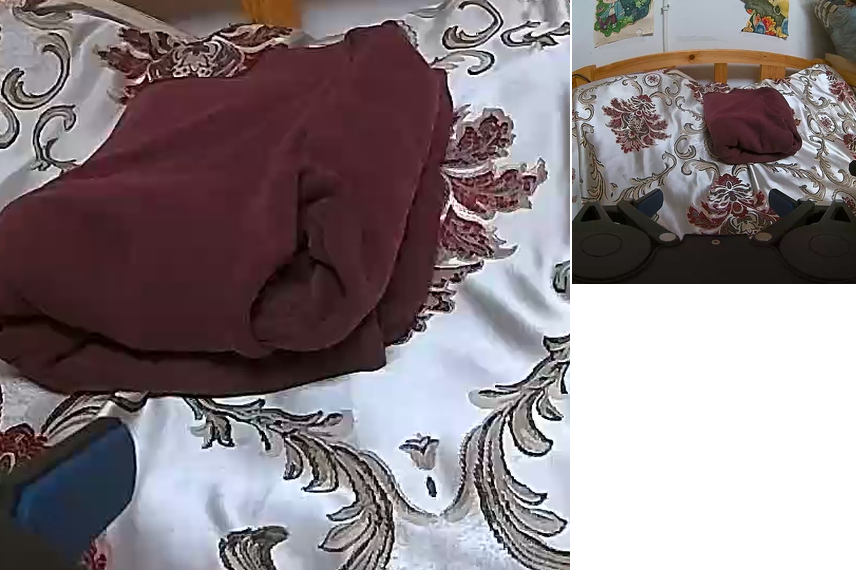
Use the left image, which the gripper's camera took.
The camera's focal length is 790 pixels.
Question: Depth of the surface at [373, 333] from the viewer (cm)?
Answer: about 31.1 centimetres

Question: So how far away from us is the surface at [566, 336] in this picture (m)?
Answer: about 0.301 metres

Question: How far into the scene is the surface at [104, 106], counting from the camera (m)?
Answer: about 0.558 metres

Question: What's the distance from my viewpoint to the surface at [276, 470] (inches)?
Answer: about 11.3 inches

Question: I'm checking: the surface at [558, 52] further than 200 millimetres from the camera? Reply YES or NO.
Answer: YES

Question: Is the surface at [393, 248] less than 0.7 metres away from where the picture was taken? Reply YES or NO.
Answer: YES

